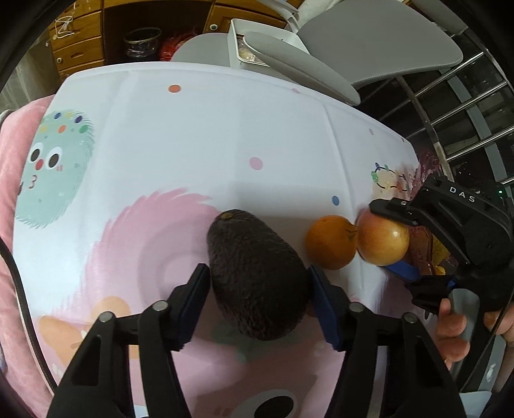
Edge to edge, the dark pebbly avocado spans 5.3cm.
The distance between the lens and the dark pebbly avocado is 9.2cm.
